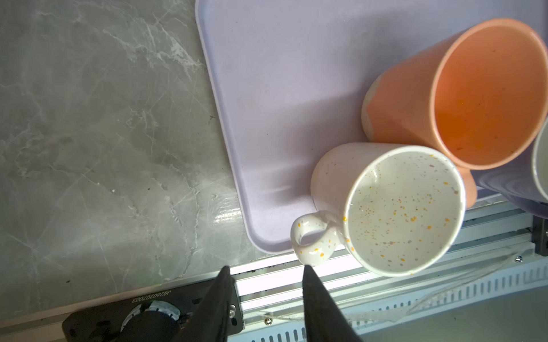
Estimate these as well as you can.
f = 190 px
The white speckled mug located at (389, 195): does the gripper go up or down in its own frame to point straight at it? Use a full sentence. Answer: In the end effector's frame, pointing straight at the white speckled mug located at (389, 195) requires the gripper to move down.
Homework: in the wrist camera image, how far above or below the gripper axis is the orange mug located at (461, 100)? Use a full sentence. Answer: Looking through the wrist camera, the vertical separation between the gripper's forward line and the orange mug located at (461, 100) is 0.061 meters up.
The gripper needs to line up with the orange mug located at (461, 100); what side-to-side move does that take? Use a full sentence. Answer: To be in line with the orange mug located at (461, 100), the fingertips should slide 0.178 meters right.
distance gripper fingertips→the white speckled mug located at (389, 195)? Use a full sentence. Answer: Distance from the claw tips to the white speckled mug located at (389, 195) is estimated at 0.167 meters.
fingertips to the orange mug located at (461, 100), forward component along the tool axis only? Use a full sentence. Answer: The axial distance from the jaws to the orange mug located at (461, 100) is 0.121 meters.
